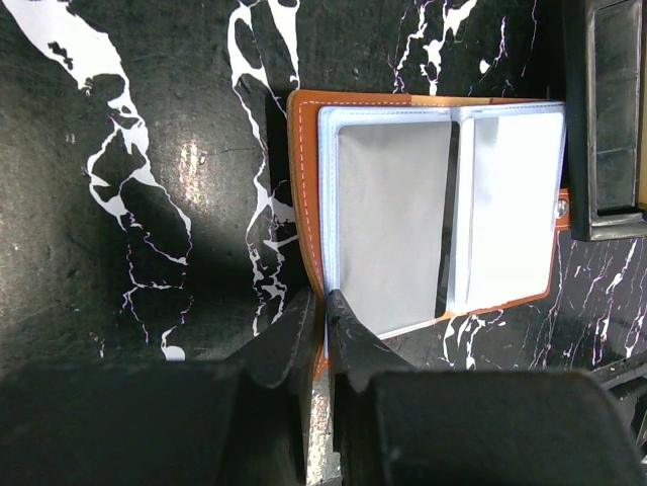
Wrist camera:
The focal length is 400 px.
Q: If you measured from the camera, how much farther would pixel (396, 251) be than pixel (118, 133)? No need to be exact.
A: Around 5 cm deeper.
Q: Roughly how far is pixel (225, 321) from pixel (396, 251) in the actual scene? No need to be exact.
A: I get 7 cm.
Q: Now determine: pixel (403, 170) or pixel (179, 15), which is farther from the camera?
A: The more distant is pixel (403, 170).
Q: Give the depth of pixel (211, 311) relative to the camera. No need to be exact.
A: 14 cm or so.
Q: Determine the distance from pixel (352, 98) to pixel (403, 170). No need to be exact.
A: Around 3 cm, point to point.
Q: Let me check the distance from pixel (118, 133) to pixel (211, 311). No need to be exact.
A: approx 6 cm
